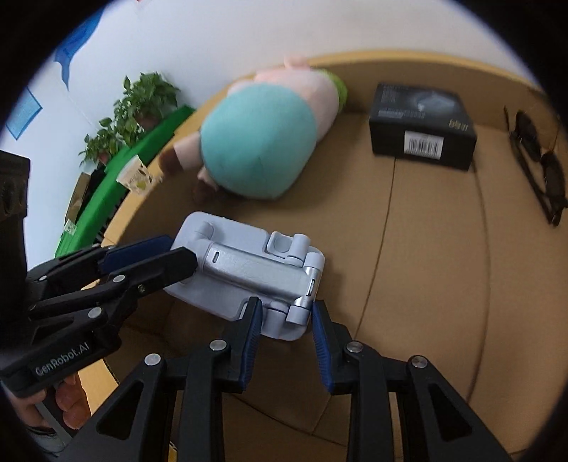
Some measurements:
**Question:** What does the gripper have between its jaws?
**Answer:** a light grey plastic object

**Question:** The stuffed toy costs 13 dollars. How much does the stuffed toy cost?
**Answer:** 13 dollars

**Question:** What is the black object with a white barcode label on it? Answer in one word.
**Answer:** box

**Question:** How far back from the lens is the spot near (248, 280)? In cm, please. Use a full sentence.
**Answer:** The estimated depth of the spot near (248, 280) from the camera is 12.3 centimetres.

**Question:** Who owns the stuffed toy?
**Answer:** I can't tell from the photo who owns it.

